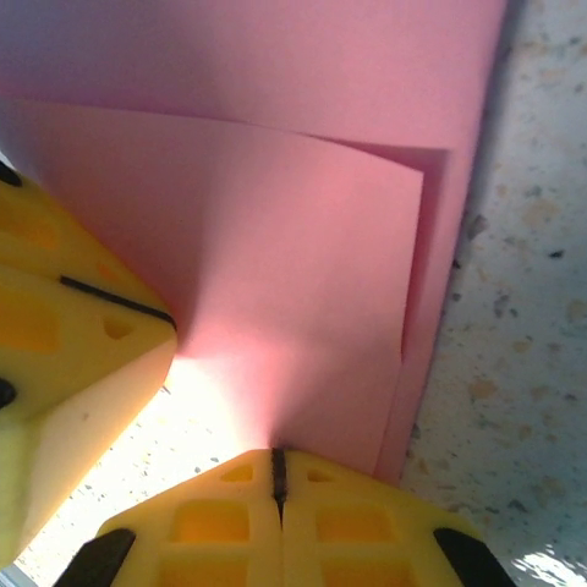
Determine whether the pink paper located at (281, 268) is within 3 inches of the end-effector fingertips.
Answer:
Yep
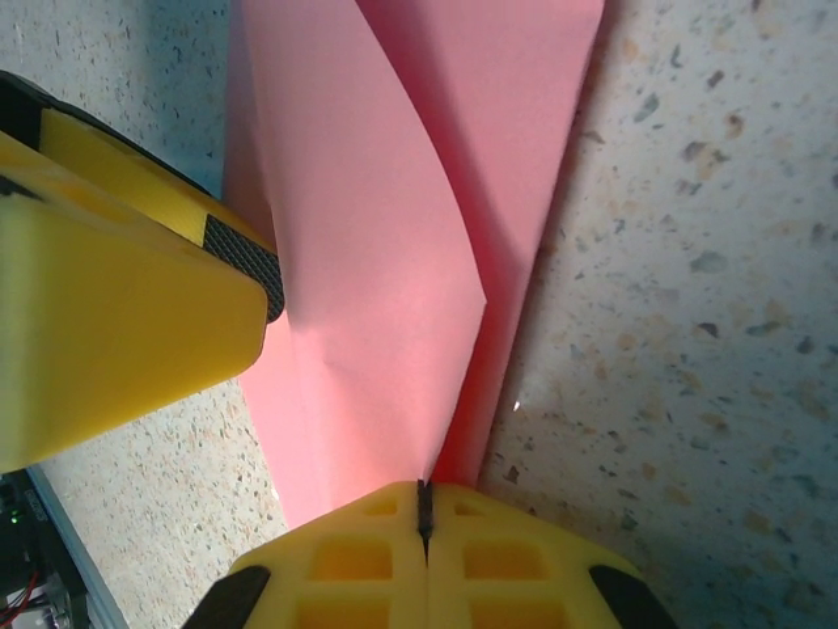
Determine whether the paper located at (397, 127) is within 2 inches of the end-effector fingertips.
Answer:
Nope
